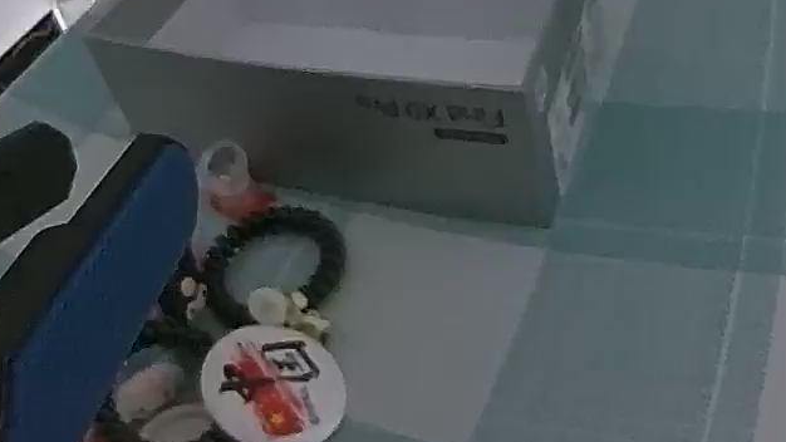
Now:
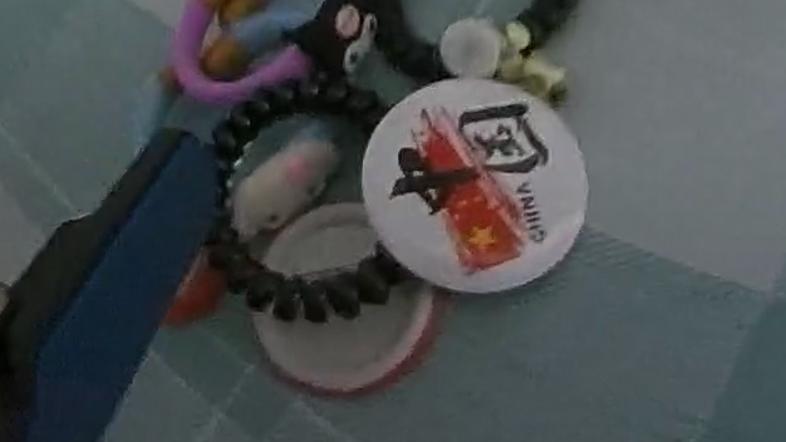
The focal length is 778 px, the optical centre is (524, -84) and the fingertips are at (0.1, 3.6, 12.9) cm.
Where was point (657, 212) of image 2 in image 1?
[391, 407]
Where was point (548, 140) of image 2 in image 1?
[319, 363]
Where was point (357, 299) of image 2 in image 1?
out of view
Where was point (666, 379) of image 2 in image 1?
out of view
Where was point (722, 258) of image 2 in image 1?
[434, 432]
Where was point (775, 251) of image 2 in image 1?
[467, 427]
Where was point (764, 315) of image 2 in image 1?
out of view
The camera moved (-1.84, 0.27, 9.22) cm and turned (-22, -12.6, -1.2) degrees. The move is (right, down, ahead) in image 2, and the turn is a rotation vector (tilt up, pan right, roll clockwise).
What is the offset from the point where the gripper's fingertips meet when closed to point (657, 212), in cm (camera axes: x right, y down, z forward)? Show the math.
In image 1: (391, 407)
Lens distortion: too large to triangulate
Depth ≈ 13.5 cm
Right of the camera ≈ 2.5 cm
Down from the camera ≈ 5.5 cm
Offset = (right, down, depth) - fingertips = (2.5, 5.5, 13.5) - (0.1, 3.6, 12.9) = (2.4, 1.9, 0.6) cm
Between the fingers? no
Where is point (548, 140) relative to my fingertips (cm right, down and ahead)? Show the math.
In image 1: (319, 363)
Lens distortion: too large to triangulate
Depth ≈ 14.4 cm
Right of the camera ≈ 0.5 cm
Down from the camera ≈ 4.3 cm
Offset = (right, down, depth) - fingertips = (0.5, 4.3, 14.4) - (0.1, 3.6, 12.9) = (0.4, 0.7, 1.5) cm
Between the fingers? maybe
